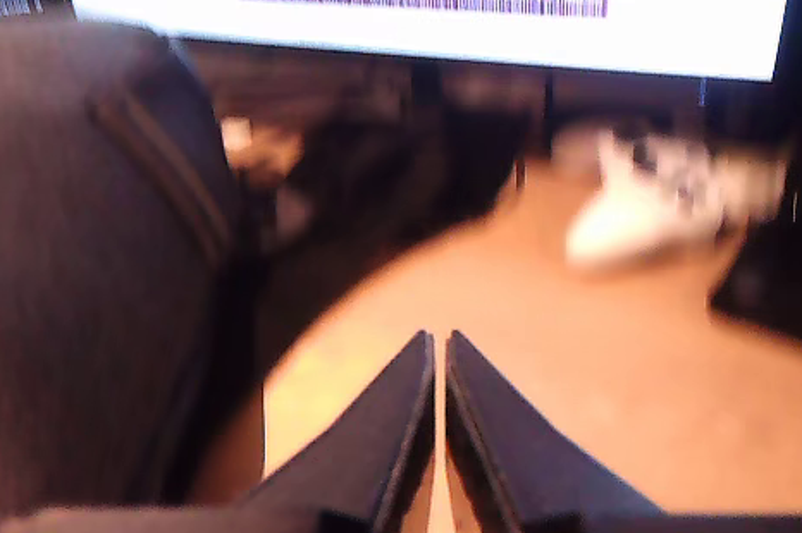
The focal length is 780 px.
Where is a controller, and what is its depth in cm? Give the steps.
Position in the image: (668, 195)
Edge pixels: (592, 198), (784, 187)
Apparent span = sqrt((784 - 592)**2 + (198 - 187)**2) = 192 px
Actual span ~ 13.3 cm
Depth = focal length * actual span / apparent span = 780 * 13.3 / 192 = 54.0 cm
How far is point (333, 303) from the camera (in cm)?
50.5
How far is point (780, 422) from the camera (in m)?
0.41
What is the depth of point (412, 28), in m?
0.55
